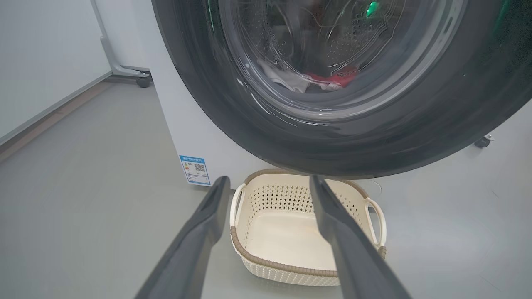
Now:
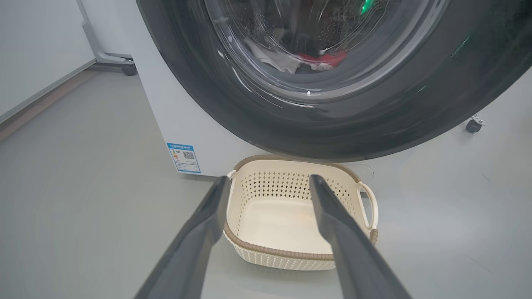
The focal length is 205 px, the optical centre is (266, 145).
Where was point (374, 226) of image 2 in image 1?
[382, 243]
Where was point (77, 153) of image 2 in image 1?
[91, 161]
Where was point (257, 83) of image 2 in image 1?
[269, 102]
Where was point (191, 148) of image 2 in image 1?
[202, 160]
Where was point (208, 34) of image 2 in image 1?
[224, 57]
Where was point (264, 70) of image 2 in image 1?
[277, 90]
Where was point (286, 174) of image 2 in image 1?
[295, 188]
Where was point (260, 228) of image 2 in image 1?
[267, 241]
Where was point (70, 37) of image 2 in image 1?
[89, 50]
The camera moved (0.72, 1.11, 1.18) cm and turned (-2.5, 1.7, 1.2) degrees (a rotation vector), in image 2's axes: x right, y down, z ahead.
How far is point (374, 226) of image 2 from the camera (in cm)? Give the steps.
Same point in image 1: (382, 243)
Lens distortion: small
Corrected for the turn = (382, 243) rotated by (2.5, -1.7, -1.2) degrees = (374, 228)
Parallax in y = 228 - 226 = 2 px, too small to triangulate
Estimated depth ~ 33.5 cm
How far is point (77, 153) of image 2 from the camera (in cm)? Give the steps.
Same point in image 1: (91, 161)
Lens distortion: too large to triangulate
Estimated depth ~ 54.2 cm
